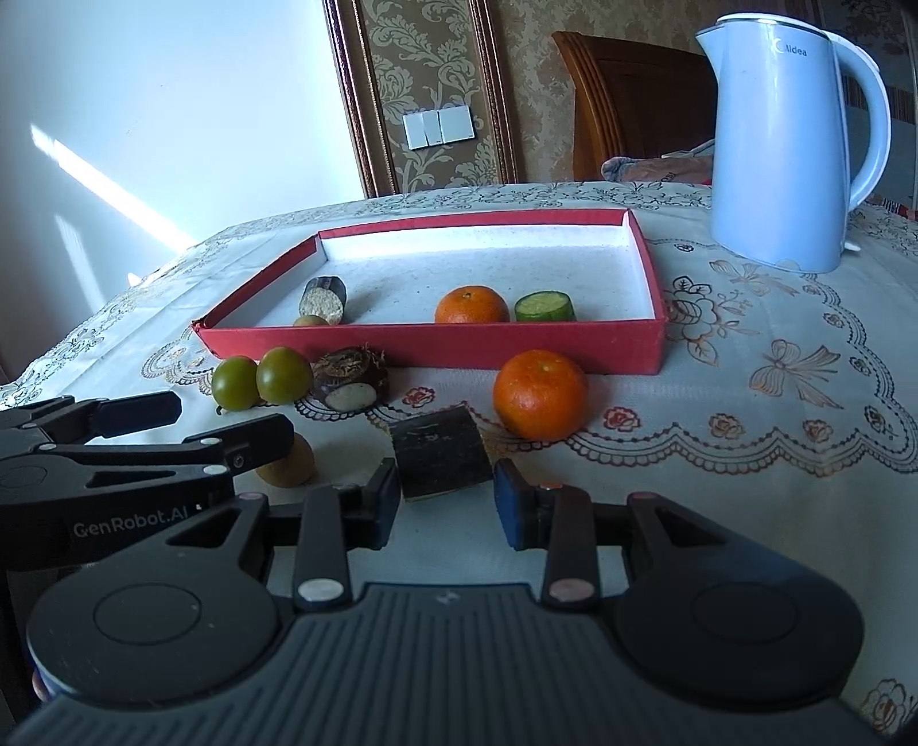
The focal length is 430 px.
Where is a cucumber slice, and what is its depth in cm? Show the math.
Pixel: (546, 304)
Endpoints: (514, 306), (572, 305)
Size in the image = √((572 − 514)² + (306 − 305)²) = 58 px
Real size ≈ 3.2 cm
Distance = focal length × real size / size in the image = 430 × 3.2 / 58 = 23.7 cm
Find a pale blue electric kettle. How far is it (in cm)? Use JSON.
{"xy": [785, 195], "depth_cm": 25.6}
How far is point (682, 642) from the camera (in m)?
0.041
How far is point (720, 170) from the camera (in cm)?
31.2
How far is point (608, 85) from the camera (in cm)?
97.8
